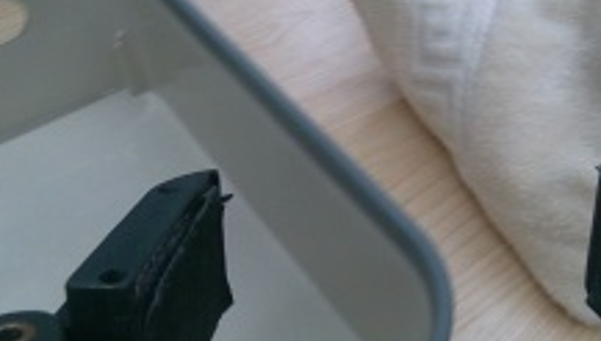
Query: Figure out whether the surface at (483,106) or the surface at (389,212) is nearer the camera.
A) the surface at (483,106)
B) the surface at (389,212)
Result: B)
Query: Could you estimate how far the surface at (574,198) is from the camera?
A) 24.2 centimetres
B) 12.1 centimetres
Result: A)
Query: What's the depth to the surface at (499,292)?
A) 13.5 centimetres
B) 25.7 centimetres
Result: B)
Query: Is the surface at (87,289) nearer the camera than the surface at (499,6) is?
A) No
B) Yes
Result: B)
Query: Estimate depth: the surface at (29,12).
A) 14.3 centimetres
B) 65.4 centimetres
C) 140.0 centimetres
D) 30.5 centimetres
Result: D)
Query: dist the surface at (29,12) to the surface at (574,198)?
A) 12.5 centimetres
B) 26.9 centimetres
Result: B)
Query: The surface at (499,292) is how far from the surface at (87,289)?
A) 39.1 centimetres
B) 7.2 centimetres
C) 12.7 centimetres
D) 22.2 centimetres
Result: D)
